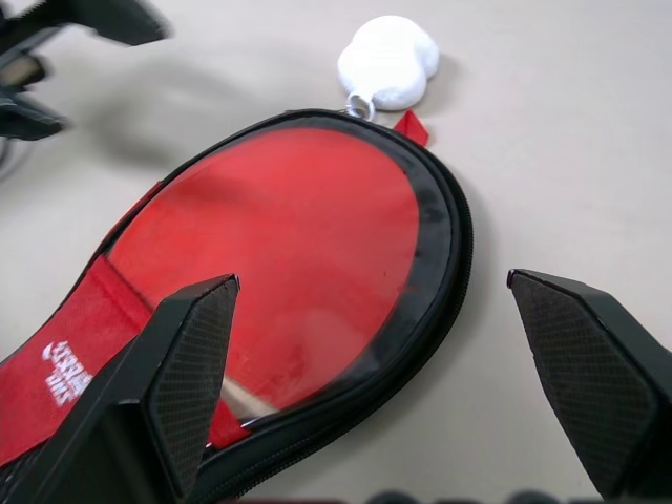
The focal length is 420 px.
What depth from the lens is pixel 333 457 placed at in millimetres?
161

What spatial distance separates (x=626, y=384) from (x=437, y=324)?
100 millimetres

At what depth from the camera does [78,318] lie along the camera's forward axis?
7.85 inches

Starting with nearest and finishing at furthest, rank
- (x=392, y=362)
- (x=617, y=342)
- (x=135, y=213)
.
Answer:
(x=617, y=342)
(x=392, y=362)
(x=135, y=213)

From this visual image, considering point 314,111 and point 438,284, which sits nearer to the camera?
point 438,284

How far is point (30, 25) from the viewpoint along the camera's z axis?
0.21 m

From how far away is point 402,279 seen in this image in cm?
17.4

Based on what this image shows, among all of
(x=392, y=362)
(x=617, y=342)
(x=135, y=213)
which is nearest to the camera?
(x=617, y=342)

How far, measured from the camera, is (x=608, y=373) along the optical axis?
0.07 meters

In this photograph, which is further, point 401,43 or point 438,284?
point 401,43

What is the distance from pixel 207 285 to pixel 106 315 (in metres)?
0.14

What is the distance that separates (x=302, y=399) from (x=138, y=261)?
11.9 cm

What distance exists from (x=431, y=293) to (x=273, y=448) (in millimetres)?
84

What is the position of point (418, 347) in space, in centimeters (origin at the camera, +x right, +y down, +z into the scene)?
(3.3, 3.6, 15.7)

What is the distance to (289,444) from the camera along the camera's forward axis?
5.88 inches

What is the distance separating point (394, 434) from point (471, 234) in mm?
91

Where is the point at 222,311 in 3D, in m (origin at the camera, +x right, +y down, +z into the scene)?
(-0.024, 0.013, 0.090)

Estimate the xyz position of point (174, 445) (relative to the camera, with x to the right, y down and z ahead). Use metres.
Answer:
(-0.024, 0.030, 0.064)

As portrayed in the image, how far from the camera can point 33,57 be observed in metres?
0.23

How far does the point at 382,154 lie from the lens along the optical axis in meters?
0.21

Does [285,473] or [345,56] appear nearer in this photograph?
[285,473]

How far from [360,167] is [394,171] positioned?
0.058 feet

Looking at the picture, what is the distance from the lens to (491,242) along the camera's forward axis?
0.20 meters
